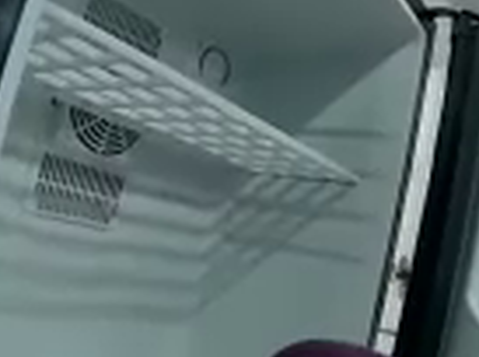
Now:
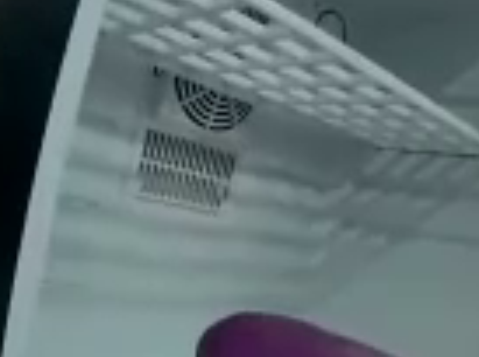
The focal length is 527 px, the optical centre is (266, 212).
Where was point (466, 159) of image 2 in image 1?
[326, 183]
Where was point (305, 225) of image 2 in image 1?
[186, 241]
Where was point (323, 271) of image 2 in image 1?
[203, 281]
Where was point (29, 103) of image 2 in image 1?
out of view
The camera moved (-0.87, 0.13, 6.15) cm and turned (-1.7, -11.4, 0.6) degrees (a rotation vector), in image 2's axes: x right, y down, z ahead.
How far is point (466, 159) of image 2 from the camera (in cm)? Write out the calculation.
Same point in image 1: (326, 183)
Lens distortion: too large to triangulate
Estimated depth ≈ 42.7 cm
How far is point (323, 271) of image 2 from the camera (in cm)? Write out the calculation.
Same point in image 1: (203, 281)
Lens distortion: small
With the camera's turn undone = (203, 281) rotated by (1.7, 11.4, -0.6) degrees = (309, 265)
Disparity in x = 309 - 323 = -14 px
Pixels from centre = 309 - 266 = 43 px
Depth = (focal length · move right - pixels from centre · move ahead) / disparity = (527 · (-0.87) - 43 · 6.15) / (-14) = (-458.49 - 264.45) / (-14) = -722.94 / (-14) = 51.6 cm
